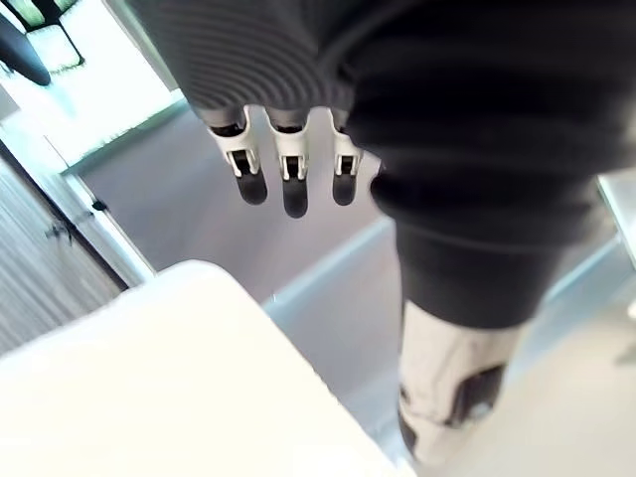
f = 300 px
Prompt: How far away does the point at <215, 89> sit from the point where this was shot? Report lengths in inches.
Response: 3.4in, roughly.

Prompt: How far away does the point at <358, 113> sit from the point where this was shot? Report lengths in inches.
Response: 2.5in, roughly.

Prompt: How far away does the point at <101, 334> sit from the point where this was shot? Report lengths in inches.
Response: 14.6in, roughly.

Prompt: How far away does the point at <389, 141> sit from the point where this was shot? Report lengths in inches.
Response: 2.3in, roughly.

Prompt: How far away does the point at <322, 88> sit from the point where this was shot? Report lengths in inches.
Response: 2.8in, roughly.

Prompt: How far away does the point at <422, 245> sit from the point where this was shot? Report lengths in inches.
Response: 2.5in, roughly.

